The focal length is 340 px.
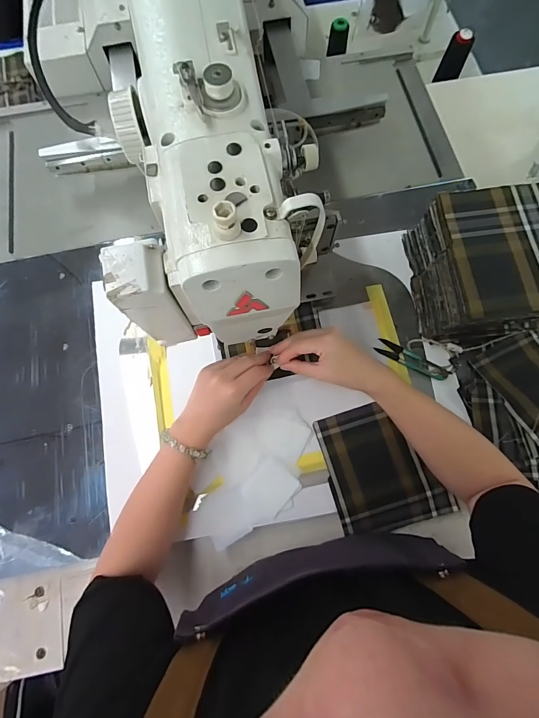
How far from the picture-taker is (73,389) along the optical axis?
49.1 centimetres

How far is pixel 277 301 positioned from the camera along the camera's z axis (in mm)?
313

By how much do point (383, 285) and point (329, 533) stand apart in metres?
0.366

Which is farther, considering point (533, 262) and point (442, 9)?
point (442, 9)

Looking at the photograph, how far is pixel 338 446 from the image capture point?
465 millimetres

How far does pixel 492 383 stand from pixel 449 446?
5.37 inches

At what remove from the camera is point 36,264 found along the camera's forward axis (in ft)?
1.774

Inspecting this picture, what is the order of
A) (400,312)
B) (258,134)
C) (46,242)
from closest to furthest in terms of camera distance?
(258,134) → (400,312) → (46,242)

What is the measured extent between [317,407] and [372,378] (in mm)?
99

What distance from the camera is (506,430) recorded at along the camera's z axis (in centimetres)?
45.7

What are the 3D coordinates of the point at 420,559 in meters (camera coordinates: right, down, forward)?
(0.142, 0.189, 0.323)

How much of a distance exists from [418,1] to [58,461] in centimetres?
113.1

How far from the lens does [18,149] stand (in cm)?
62.0

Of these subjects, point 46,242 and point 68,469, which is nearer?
point 68,469

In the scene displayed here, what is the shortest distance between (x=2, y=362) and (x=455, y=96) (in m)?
0.905

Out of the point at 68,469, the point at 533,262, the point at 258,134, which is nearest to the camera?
the point at 258,134

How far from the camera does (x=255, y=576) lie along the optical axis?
1.173 feet

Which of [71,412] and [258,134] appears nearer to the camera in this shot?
[258,134]

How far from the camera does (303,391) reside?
48.5 cm

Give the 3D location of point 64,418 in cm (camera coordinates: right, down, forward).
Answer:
(-28.7, 8.4, 48.2)

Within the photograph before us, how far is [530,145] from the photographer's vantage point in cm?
60.4

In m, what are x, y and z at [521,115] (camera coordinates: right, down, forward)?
(0.443, -0.428, 0.603)

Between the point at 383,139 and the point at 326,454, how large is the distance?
552 millimetres
